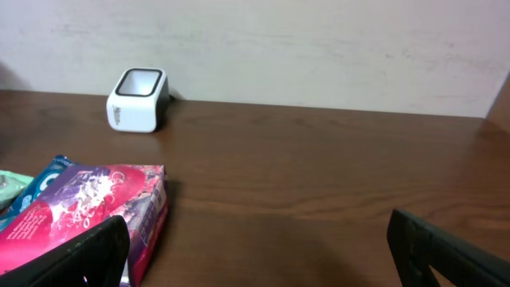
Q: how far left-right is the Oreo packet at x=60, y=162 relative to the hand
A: 0.255 meters to the left
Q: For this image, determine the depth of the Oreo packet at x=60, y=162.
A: 0.338 meters
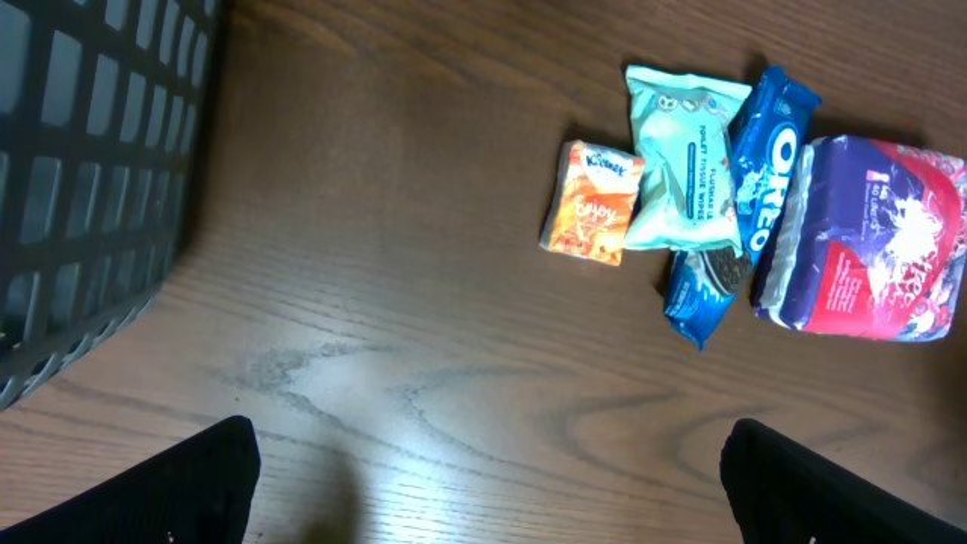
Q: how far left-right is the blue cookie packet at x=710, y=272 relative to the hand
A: 0.152 meters to the right
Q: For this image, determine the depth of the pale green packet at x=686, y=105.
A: 0.312 meters
